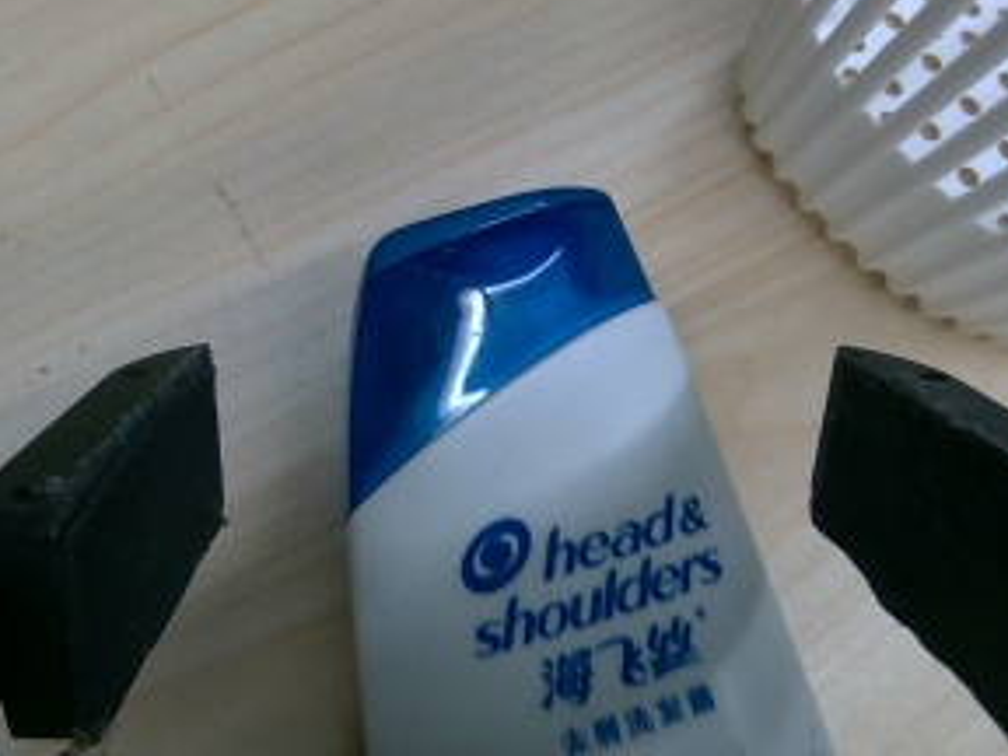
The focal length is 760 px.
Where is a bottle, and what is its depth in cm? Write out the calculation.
Location: (572, 628)
Opposite edges: (351, 499), (721, 469)
Span in pixels = sqrt((721 - 351)^2 + (499 - 469)^2) = 371 px
Physical span: about 5.0 cm
Depth = focal length * physical span / span in pixels = 760 * 5.0 / 371 = 10.2 cm
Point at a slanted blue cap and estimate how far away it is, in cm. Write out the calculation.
Location: (495, 278)
Opposite edges: (350, 387), (609, 202)
Span in pixels = sqrt((609 - 350)^2 + (387 - 202)^2) = 318 px
Physical span: about 4.7 cm
Depth = focal length * physical span / span in pixels = 760 * 4.7 / 318 = 11.2 cm
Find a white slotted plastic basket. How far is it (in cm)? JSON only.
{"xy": [967, 75], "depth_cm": 10.1}
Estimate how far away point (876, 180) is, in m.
0.125
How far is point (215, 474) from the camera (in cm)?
9.1
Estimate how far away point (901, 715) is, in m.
0.125
